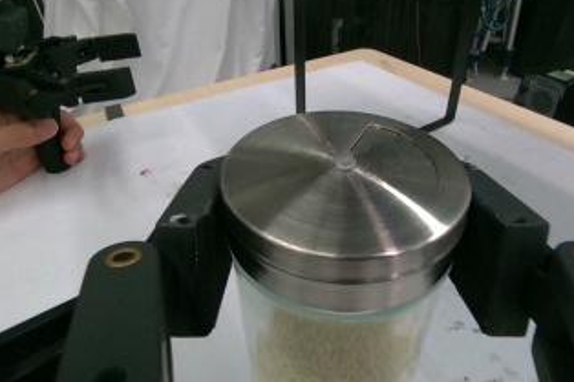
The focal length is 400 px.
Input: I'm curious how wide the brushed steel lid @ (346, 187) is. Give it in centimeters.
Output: About 4.6 cm.
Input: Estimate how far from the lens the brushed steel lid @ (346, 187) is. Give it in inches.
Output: Around 3.2 in.
